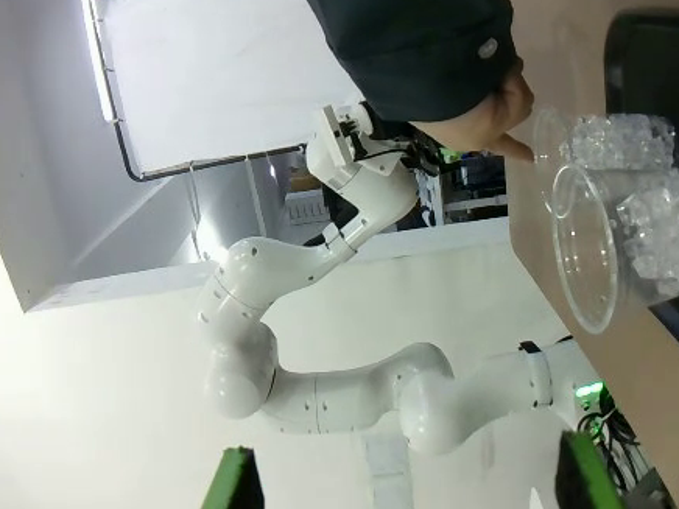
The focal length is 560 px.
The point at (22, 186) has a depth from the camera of 2272 mm.
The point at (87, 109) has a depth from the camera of 2983 mm.
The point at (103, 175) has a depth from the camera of 3094 mm.
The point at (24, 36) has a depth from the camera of 2343 mm.
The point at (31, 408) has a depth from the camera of 2301 mm.
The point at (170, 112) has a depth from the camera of 2381 mm.
